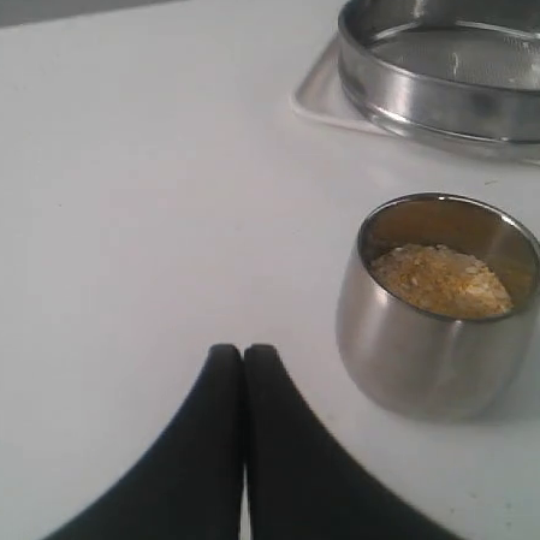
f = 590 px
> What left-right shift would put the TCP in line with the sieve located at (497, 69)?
right: 0.203 m
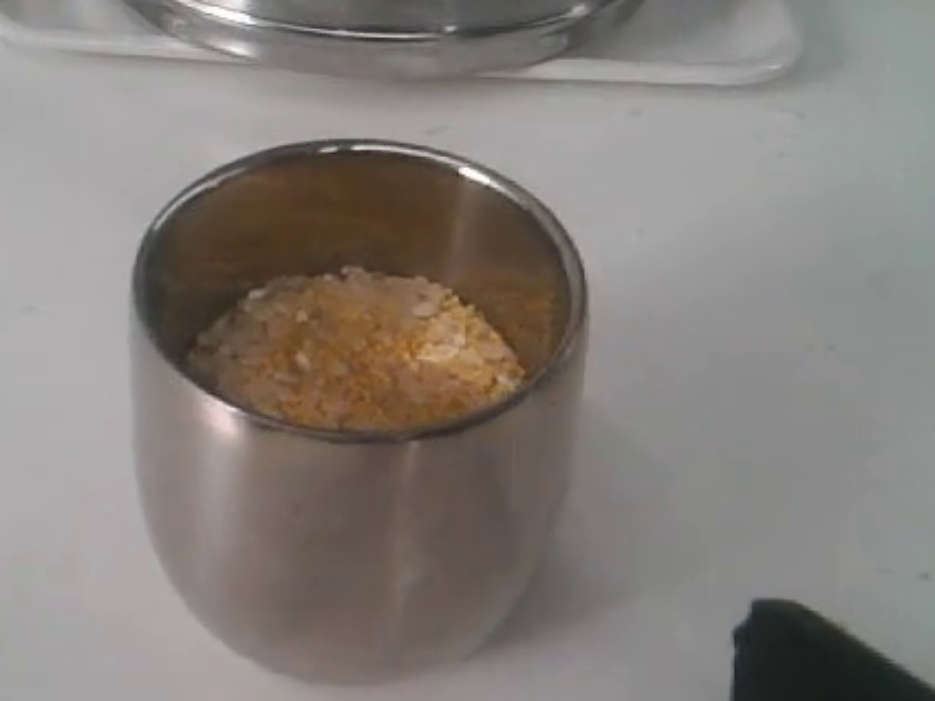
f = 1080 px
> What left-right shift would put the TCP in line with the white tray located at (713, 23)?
right: 0.126 m
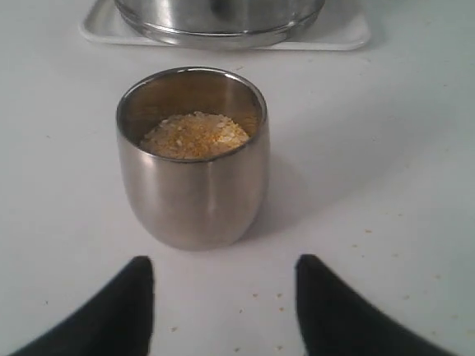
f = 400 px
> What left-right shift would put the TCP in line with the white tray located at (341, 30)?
right: 0.111 m
